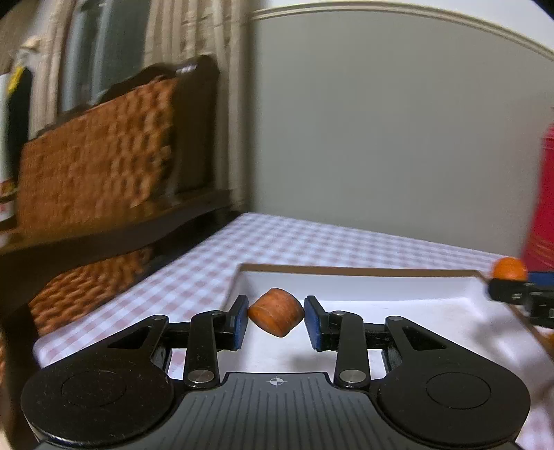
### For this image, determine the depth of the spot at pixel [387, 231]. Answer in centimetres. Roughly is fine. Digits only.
57

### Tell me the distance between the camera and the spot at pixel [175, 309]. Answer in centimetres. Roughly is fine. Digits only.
28

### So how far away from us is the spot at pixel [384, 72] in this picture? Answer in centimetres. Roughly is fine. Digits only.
45

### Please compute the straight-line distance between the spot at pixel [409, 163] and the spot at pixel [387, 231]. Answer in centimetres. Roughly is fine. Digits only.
17

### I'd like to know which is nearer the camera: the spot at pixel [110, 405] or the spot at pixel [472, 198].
spot at pixel [110, 405]

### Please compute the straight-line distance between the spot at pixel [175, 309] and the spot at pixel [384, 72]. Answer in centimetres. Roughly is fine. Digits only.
60

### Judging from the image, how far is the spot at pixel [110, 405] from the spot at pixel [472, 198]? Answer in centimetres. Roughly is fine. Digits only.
65

